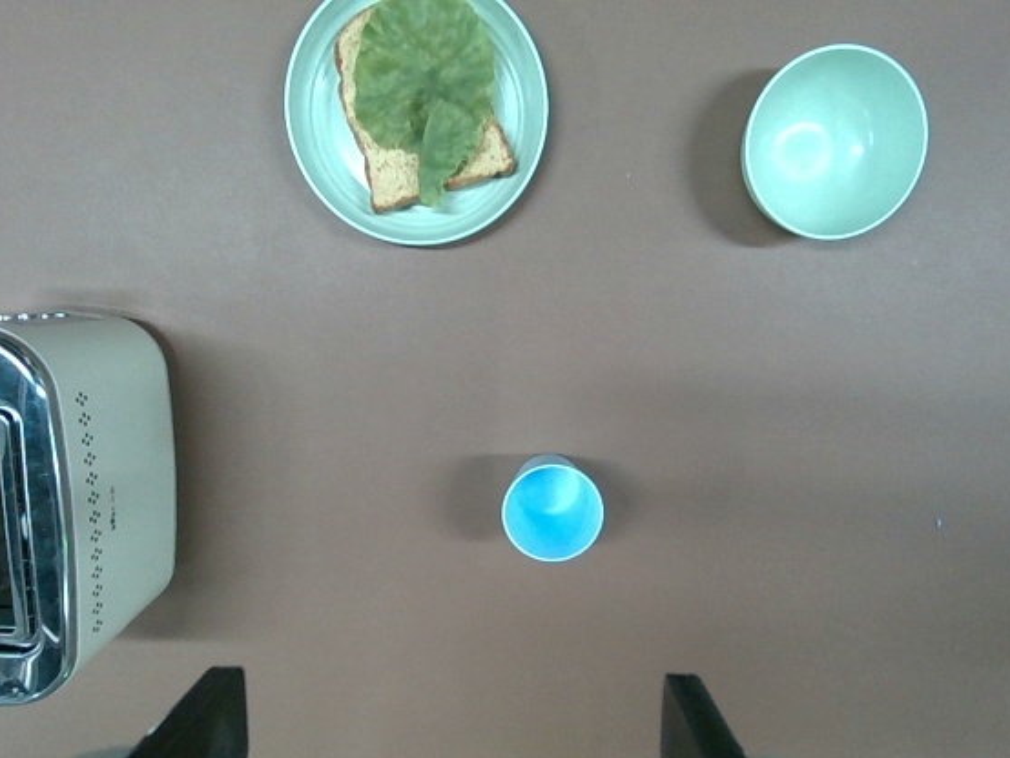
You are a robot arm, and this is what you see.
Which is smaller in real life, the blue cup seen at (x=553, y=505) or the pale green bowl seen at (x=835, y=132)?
blue cup
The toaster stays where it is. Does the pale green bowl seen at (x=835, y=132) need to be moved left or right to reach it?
left
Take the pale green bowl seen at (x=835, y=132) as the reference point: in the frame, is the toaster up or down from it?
down
